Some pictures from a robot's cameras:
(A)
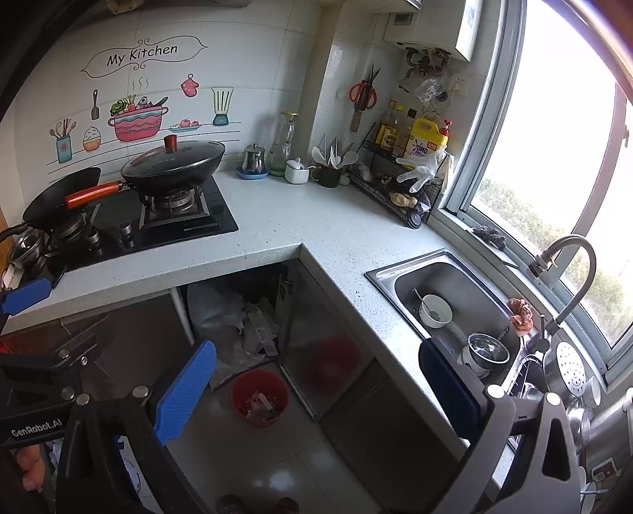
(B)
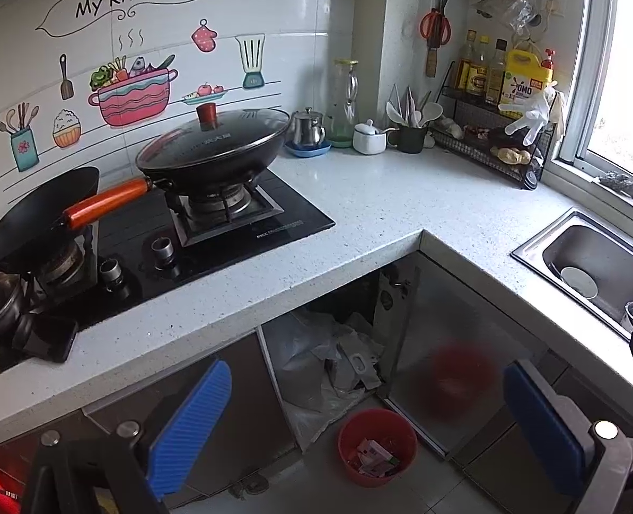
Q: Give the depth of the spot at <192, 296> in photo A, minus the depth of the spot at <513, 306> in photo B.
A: 10.7 inches.
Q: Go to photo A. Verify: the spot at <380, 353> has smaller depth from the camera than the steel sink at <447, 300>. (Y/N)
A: Y.
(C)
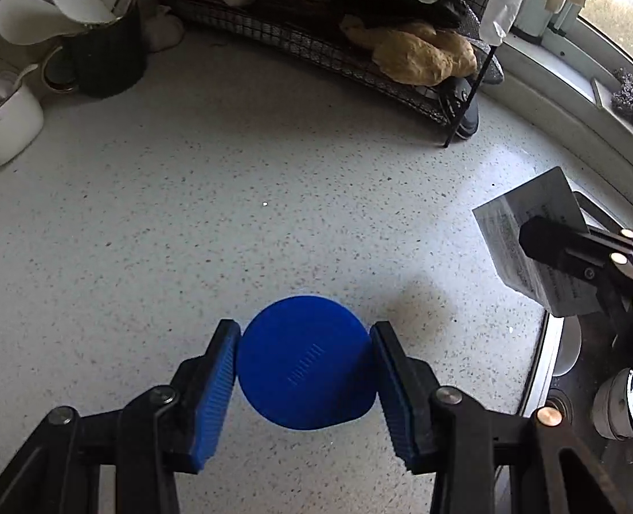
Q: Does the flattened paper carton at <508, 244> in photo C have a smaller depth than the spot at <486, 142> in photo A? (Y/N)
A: Y.
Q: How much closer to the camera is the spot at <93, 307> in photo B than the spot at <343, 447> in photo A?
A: 11.8 inches.
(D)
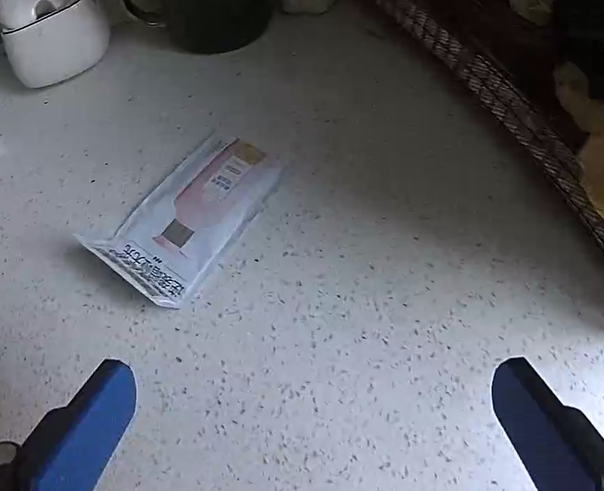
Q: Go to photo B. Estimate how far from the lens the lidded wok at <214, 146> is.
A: 19.0 inches.
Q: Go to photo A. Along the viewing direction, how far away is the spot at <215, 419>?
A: 32.8 inches.
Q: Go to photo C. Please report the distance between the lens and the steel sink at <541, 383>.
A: 8.6 inches.
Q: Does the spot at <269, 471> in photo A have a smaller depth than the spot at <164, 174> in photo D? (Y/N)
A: N.
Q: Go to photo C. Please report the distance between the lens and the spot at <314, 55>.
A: 11.2 inches.
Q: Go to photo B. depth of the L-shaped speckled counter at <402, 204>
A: 25.7 inches.
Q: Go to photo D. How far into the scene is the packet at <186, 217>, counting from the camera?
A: 8.9 inches.
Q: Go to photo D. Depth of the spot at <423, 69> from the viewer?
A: 11.3 inches.
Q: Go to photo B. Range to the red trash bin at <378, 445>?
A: 32.7 inches.
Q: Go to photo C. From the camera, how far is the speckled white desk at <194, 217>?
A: 9.3 inches.
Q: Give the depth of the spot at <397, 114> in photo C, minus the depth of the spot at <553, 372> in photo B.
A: -4.2 inches.
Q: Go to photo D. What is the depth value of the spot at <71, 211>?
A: 9.0 inches.
